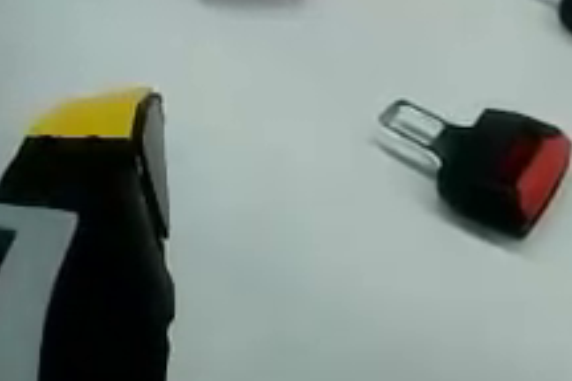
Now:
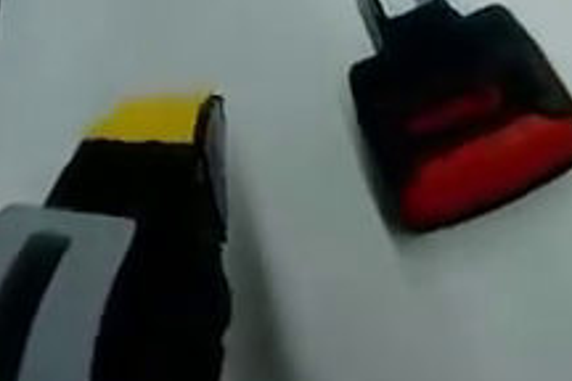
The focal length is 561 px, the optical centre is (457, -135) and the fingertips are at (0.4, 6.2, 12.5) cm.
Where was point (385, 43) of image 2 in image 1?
[442, 153]
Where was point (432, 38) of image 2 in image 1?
[468, 137]
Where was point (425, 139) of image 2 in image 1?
[511, 175]
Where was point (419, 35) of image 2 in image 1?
[462, 138]
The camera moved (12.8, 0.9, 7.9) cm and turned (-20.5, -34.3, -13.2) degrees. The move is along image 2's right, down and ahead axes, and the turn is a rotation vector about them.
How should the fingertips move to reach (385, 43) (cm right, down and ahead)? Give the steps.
Same point in image 1: (442, 153)
Lens distortion: large, but it has little effect on this depth
With the camera's turn undone = (442, 153) rotated by (20.5, 34.3, 13.2) degrees = (748, -21)
Shift in x = 748 − 385 = 363 px
Pixels from centre = 748 − 457 = 291 px
Depth = (focal length × move right − pixels from centre × move ahead) ÷ shift = (561 × 12.8 − 291 × 7.9) ÷ 363 = (7180.8 − 2298.9) ÷ 363 = 4881.9 ÷ 363 = 13.4 cm
Right of the camera ≈ -1.8 cm
Down from the camera ≈ 4.5 cm
Offset = (right, down, depth) − fingertips = (-1.8, 4.5, 13.4) − (0.4, 6.2, 12.5) = (-2.2, -1.7, 0.9) cm
Would the fingertips close on that exact spot? maybe
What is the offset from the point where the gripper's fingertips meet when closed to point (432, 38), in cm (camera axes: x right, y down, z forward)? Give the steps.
Same point in image 1: (468, 137)
Lens distortion: large, but it has little effect on this depth
With the camera's turn undone = (468, 137) rotated by (20.5, 34.3, 13.2) degrees = (782, -23)
Shift in x = 782 − 432 = 350 px
Pixels from centre = 782 − 457 = 325 px
Depth = (focal length × move right − pixels from centre × move ahead) ÷ shift = (561 × 12.8 − 325 × 7.9) ÷ 350 = (7180.8 − 2567.5) ÷ 350 = 4613.3 ÷ 350 = 13.2 cm
Right of the camera = (x − centre x) × depth ÷ focal length = (432 − 457) × 13.2 ÷ 561 = -0.6 cm
Down from the camera = (y − centre y) × depth ÷ focal length = (38 − (-135)) × 13.2 ÷ 561 = 4.1 cm
Offset = (right, down, depth) − fingertips = (-0.6, 4.1, 13.2) − (0.4, 6.2, 12.5) = (-1.0, -2.1, 0.7) cm
Would the fingertips close on that exact spot? no
